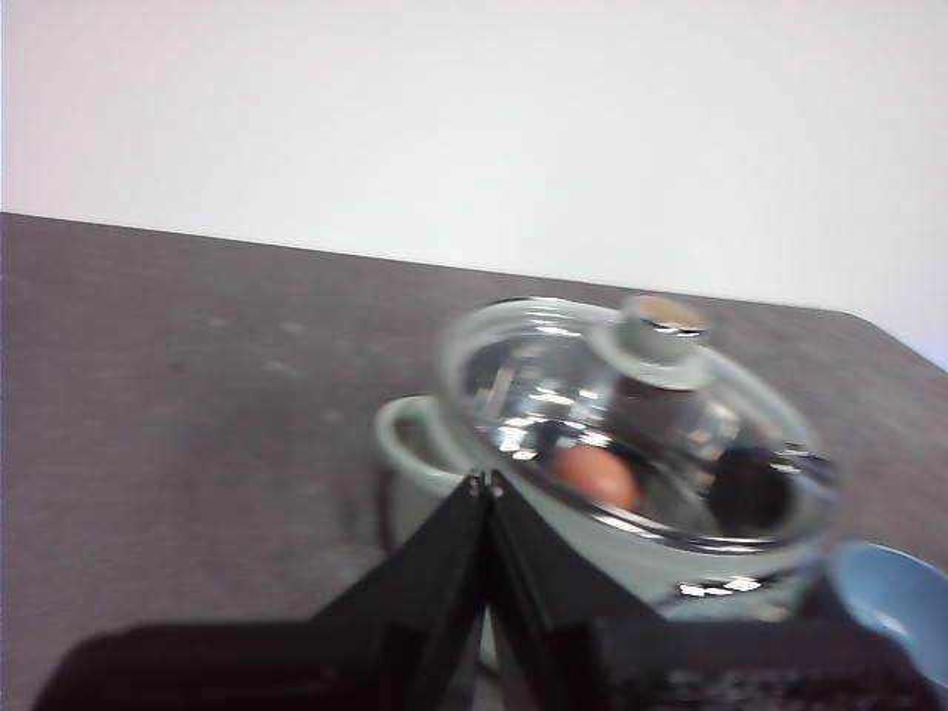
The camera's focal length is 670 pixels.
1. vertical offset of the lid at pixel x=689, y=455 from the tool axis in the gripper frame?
down: 15.5 centimetres
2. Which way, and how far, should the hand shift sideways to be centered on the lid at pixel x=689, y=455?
right: 14.1 centimetres
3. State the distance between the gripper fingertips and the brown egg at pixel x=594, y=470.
28.9 centimetres
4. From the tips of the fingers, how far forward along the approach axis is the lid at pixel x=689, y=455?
29.7 centimetres
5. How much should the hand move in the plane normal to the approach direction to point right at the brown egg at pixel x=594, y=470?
right: 6.7 centimetres, down: 13.7 centimetres
